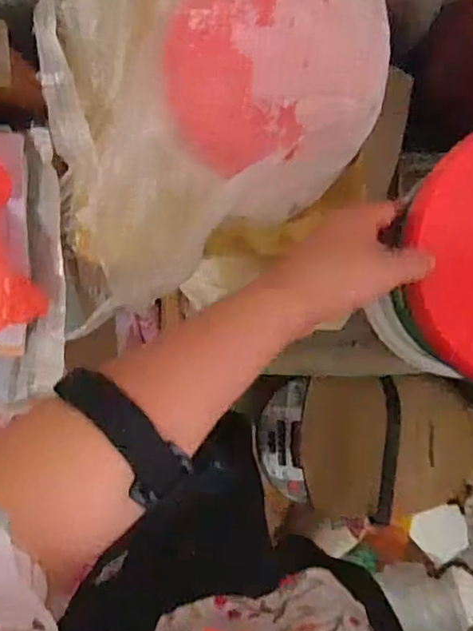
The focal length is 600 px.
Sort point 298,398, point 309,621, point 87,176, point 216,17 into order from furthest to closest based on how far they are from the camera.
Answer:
point 298,398, point 87,176, point 216,17, point 309,621

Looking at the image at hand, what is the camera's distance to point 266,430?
103.7 cm

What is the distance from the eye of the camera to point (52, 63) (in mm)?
531

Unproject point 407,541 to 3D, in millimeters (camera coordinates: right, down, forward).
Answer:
(345, 461, 1254)

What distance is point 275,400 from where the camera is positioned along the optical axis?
1.029m

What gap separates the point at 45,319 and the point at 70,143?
17.9cm

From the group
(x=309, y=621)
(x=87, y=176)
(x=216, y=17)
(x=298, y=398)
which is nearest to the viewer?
(x=309, y=621)

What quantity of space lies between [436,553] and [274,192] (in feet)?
3.247

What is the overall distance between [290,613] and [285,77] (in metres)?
0.434

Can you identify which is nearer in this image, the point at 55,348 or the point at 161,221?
the point at 161,221

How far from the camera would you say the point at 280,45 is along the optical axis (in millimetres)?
534

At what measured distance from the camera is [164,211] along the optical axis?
0.541 meters

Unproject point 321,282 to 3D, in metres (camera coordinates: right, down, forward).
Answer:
(0.050, -0.020, 0.361)

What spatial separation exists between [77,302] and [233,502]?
2.283ft

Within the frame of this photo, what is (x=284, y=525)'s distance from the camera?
118.2 centimetres

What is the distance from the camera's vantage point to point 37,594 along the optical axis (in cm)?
25.5

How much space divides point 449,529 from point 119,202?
101.9cm

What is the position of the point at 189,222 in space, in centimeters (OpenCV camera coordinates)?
(-4.4, -8.5, 54.8)

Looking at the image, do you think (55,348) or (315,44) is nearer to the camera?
(315,44)

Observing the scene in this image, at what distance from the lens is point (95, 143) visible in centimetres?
57.8

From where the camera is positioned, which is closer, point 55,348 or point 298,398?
point 55,348

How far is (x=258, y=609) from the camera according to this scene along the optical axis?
0.385 m

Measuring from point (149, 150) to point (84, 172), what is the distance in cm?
7.6
